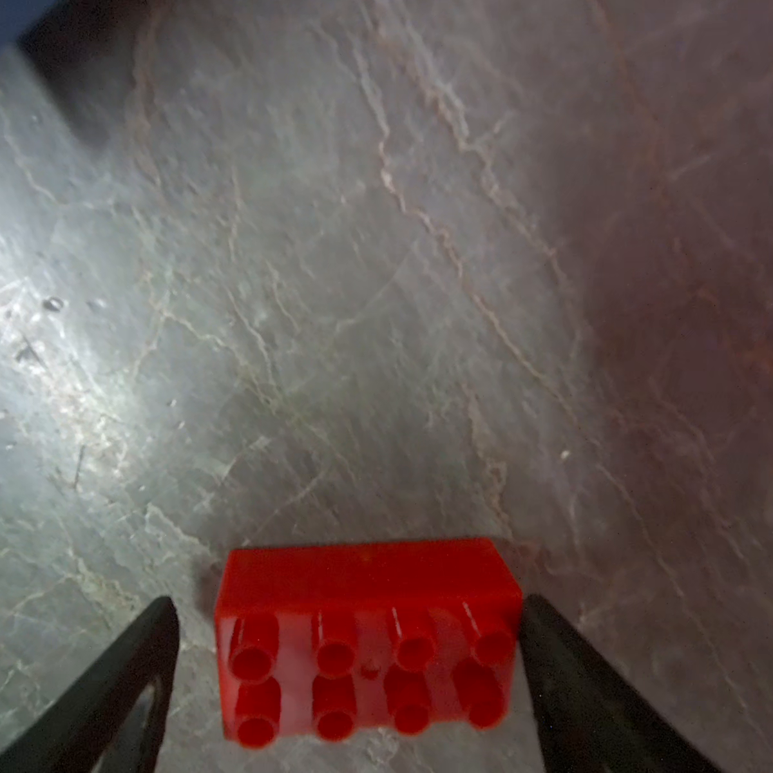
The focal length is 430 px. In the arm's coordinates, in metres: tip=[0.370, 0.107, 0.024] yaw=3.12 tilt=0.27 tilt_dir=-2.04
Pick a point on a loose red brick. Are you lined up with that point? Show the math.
Loose red brick: at (367, 636)
Spot straight below the gripper: (351, 625)
Error right in the picture ≈ 0.003 m
Error up in the picture ≈ 0.002 m
Picture right, in the arm's axes = (cos(yaw), sin(yaw)) = (cos(3.12), sin(3.12)) = (-1.000, 0.022)
Picture up, in the arm's axes = (-sin(yaw), cos(yaw)) = (-0.022, -1.000)
Move = error right × picture right + error up × picture up = 0.003 × (-1.000, 0.022) + 0.002 × (-0.022, -1.000) = (-0.003, -0.002) m
New position = tip + move = (0.370, 0.107) + (-0.003, -0.002) = (0.367, 0.105) m
Length of the move = √((-0.003)² + (-0.002)²) = 0.004 m
Lined up (within 0.02 m)? 0.004 < 0.02, so yes
